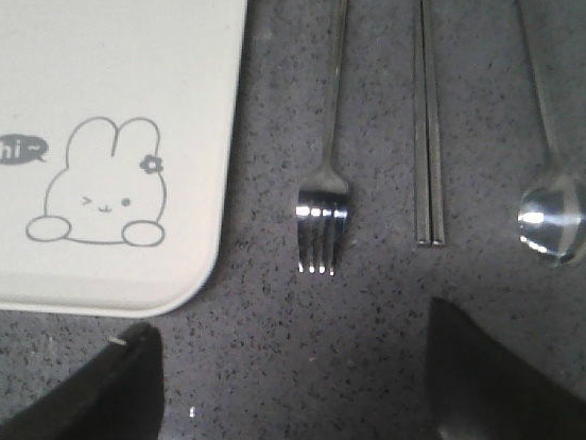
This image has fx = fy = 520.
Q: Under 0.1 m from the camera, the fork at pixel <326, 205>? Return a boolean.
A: false
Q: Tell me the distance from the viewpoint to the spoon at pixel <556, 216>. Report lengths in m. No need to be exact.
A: The estimated depth of the spoon at pixel <556, 216> from the camera is 0.25 m.
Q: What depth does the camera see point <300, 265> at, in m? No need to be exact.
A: Judging by eye, point <300, 265> is 0.25 m from the camera.
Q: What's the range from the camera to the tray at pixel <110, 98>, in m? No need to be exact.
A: The tray at pixel <110, 98> lies at roughly 0.28 m from the camera.
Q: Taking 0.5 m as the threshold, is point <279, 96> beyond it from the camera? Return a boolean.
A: false
